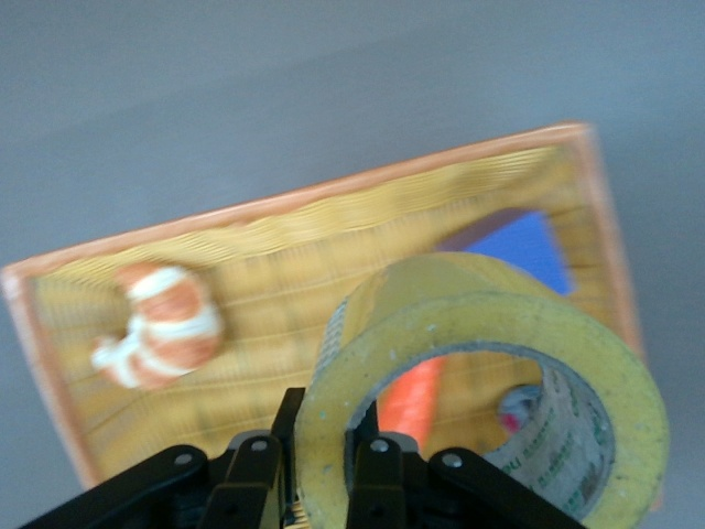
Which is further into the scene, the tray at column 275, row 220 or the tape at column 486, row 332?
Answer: tray
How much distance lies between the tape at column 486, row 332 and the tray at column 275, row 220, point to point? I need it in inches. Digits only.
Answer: 8
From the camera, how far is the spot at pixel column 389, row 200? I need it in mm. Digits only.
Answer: 301
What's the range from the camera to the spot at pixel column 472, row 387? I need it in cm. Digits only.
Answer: 35
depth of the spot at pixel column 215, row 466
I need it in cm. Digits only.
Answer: 12
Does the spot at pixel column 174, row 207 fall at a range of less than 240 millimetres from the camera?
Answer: No
